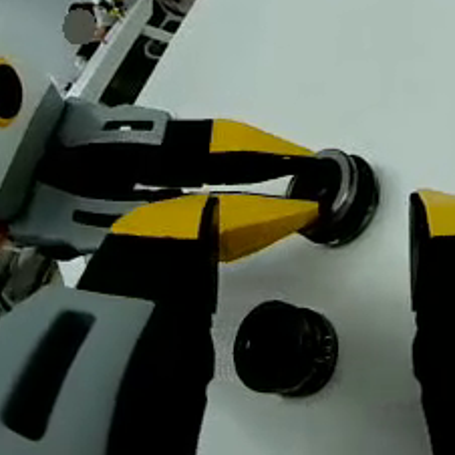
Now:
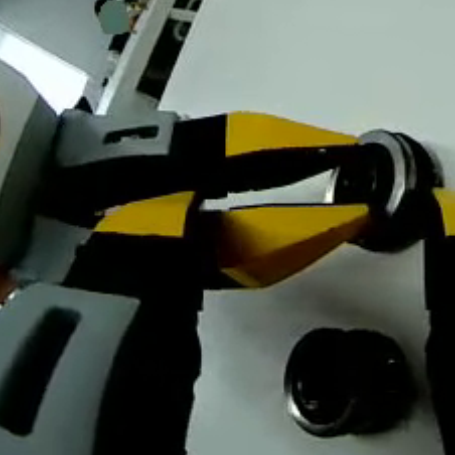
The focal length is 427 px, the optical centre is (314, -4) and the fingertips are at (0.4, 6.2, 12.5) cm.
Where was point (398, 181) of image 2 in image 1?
[343, 188]
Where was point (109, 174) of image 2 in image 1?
[107, 155]
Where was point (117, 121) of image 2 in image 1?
[117, 112]
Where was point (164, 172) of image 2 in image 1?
[155, 158]
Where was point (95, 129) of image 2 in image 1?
[96, 117]
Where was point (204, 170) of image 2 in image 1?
[189, 162]
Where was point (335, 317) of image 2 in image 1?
[283, 294]
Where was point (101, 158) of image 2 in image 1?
[101, 141]
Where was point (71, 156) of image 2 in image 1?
[72, 136]
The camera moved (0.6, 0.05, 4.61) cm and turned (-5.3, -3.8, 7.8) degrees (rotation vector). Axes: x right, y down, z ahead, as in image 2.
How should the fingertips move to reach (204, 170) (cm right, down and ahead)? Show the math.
Match in image 1: (189, 162)
Lens distortion: too large to triangulate
Depth by eye ≈ 14.3 cm
Right of the camera ≈ -4.0 cm
Down from the camera ≈ 6.3 cm
Offset = (right, down, depth) - fingertips = (-4.0, 6.3, 14.3) - (0.4, 6.2, 12.5) = (-4.4, 0.1, 1.8) cm
Would the fingertips close on that exact spot? no
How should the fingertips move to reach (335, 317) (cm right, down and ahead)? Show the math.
Match in image 1: (283, 294)
Lens distortion: too large to triangulate
Depth by eye ≈ 13.1 cm
Right of the camera ≈ 0.8 cm
Down from the camera ≈ 12.4 cm
Offset = (right, down, depth) - fingertips = (0.8, 12.4, 13.1) - (0.4, 6.2, 12.5) = (0.4, 6.2, 0.6) cm
Would the fingertips close on that exact spot? no
